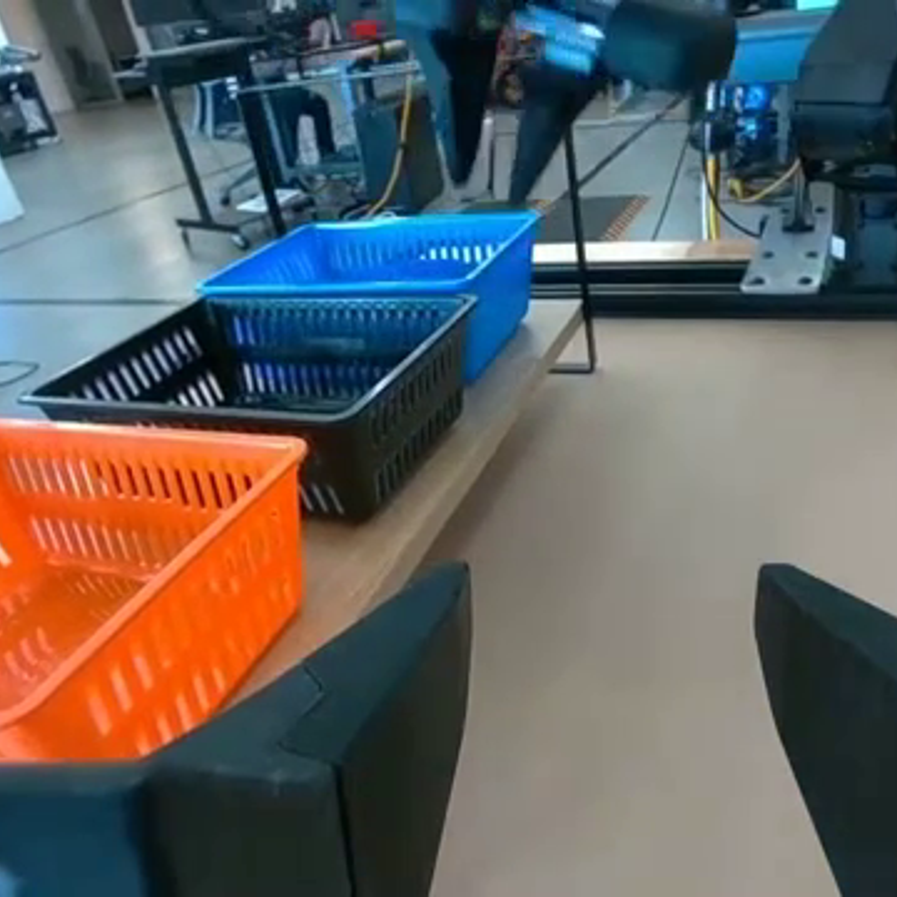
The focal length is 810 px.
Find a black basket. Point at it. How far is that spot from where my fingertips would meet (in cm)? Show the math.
Where the fingertips would meet: pixel (617, 597), depth ≈ 11.0 cm
Black basket: pixel (332, 372), depth ≈ 40.1 cm
Ahead = object depth - fingertip depth = 40.1 - 11.0 = 29.1 cm
Right of the fingertips ≈ -11.4 cm
Down from the fingertips ≈ -6.1 cm
Distance = √(ahead² + right² + down²) = √(29.1² + (-11.4)² + (-6.1)²) = 31.8 cm
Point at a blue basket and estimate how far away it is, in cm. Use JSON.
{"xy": [432, 252], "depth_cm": 46.5}
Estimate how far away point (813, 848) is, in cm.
22.3
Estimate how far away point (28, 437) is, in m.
0.281
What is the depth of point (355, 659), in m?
0.075
